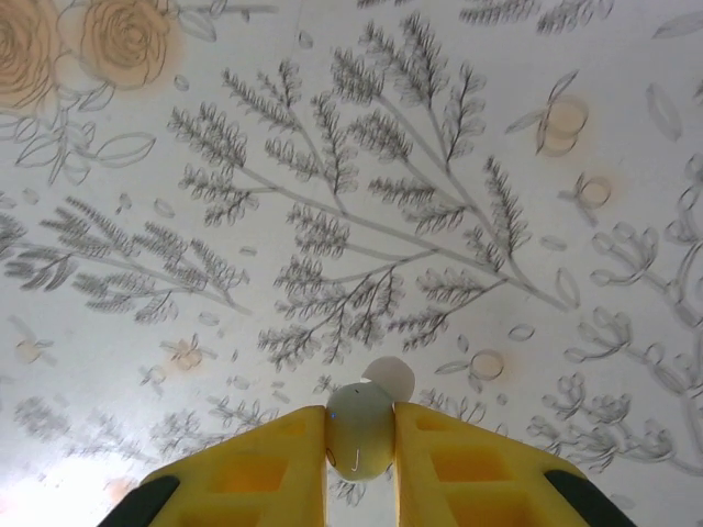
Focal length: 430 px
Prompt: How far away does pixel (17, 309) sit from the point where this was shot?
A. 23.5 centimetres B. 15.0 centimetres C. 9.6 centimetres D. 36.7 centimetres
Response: B

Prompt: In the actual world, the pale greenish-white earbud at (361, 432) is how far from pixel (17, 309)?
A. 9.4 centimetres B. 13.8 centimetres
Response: B

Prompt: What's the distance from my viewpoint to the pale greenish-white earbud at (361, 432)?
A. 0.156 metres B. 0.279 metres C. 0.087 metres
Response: C

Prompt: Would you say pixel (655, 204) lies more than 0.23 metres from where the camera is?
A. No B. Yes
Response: A

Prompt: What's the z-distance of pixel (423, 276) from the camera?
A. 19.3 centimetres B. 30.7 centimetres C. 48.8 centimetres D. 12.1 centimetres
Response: D

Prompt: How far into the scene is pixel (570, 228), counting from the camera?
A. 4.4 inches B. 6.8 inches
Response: A

